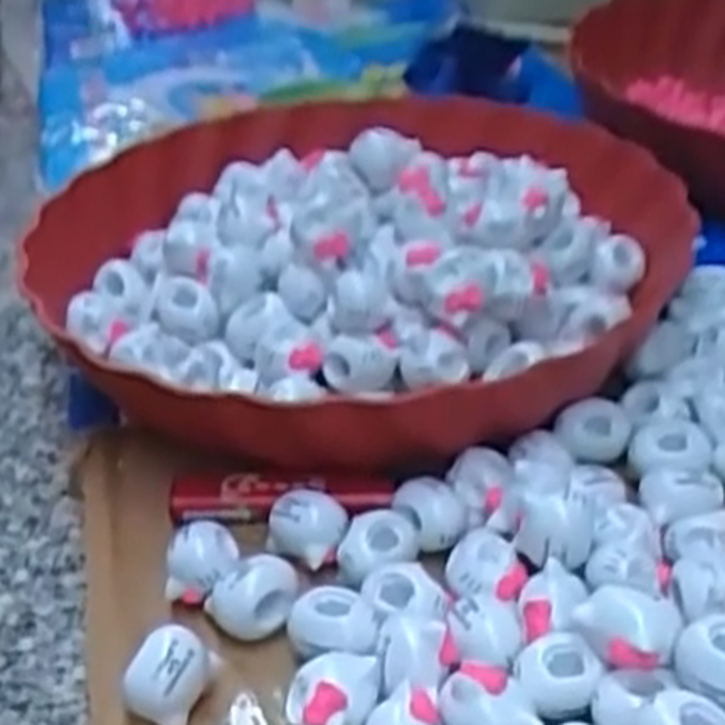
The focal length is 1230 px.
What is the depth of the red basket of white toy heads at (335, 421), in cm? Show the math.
Endpoints: (20, 265), (692, 265)
Actual size ≈ 25.4 cm
Size in pixels = 692 − 20 = 672 px
Depth = focal length × actual size ÷ size in pixels = 1230 × 25.4 ÷ 672 = 46.5 cm
